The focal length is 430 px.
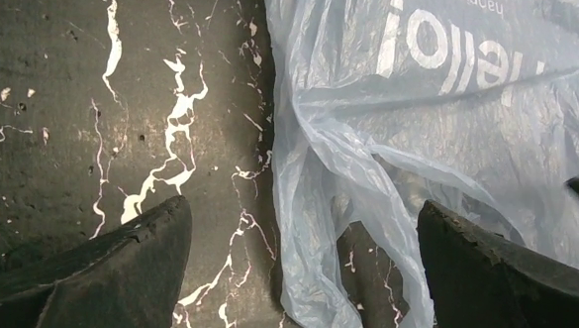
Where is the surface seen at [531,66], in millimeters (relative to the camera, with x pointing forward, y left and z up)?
(341, -201, 80)

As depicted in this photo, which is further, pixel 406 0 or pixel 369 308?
pixel 369 308

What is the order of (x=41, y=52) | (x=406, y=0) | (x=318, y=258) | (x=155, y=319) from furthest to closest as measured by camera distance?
1. (x=318, y=258)
2. (x=406, y=0)
3. (x=41, y=52)
4. (x=155, y=319)

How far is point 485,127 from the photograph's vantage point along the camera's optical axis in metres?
0.346

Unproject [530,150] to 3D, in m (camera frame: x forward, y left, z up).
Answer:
(0.360, -0.210, 0.012)

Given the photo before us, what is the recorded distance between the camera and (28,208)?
0.237m

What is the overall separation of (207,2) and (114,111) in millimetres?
96

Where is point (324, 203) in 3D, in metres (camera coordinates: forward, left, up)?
(0.303, -0.025, -0.028)

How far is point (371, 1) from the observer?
25.4 centimetres

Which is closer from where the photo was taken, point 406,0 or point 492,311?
point 492,311

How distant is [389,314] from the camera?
0.334 m

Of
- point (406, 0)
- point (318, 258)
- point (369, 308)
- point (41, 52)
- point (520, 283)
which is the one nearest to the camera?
point (520, 283)

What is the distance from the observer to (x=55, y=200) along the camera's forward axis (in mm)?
243

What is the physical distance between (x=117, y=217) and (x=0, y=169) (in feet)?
0.210

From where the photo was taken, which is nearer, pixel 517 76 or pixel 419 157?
pixel 419 157

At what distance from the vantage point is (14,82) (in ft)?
0.783

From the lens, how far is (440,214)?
0.123 meters

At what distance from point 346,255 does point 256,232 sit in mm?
74

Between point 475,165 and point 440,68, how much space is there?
9.9 centimetres

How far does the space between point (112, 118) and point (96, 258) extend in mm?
184

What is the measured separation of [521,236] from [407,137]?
6.19 inches

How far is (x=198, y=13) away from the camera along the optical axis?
0.937 feet

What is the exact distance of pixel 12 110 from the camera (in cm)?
23.7
